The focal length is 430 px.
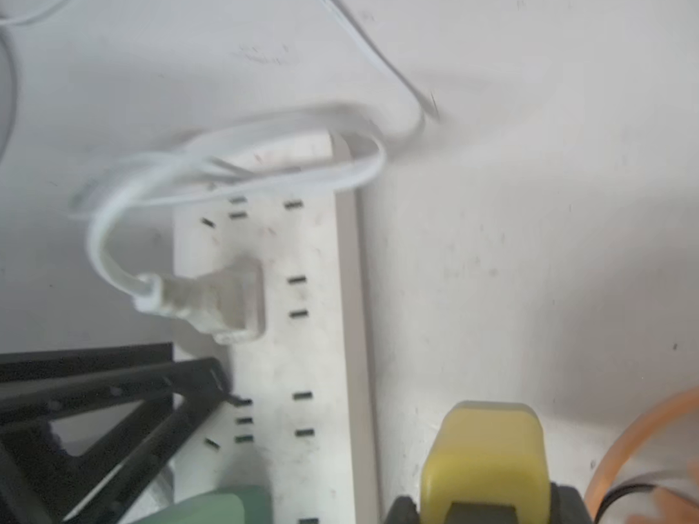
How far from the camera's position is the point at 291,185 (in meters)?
0.192

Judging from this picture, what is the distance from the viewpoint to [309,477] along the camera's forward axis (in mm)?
173

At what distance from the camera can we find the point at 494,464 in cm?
8.3

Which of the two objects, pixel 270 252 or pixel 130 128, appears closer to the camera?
pixel 270 252

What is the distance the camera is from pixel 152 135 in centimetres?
25.7

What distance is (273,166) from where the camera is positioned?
20.1 cm

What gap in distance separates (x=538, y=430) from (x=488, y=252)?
0.097 meters

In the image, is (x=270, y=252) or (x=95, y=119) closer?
(x=270, y=252)

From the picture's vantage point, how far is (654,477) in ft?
0.491

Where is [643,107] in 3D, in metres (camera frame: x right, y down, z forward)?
(0.129, -0.064, 0.168)

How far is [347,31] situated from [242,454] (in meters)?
0.190

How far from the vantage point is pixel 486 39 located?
198 mm

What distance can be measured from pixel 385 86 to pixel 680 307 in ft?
0.531

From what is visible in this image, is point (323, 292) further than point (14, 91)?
No

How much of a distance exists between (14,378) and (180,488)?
7.4 centimetres

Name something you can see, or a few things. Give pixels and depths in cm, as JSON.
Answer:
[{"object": "flat white power strip", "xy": [309, 366], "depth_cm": 18.0}, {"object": "plug", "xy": [482, 445], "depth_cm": 8.7}]

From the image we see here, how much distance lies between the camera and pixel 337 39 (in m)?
0.226

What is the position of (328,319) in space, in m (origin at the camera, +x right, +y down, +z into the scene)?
(-0.006, 0.022, 0.181)
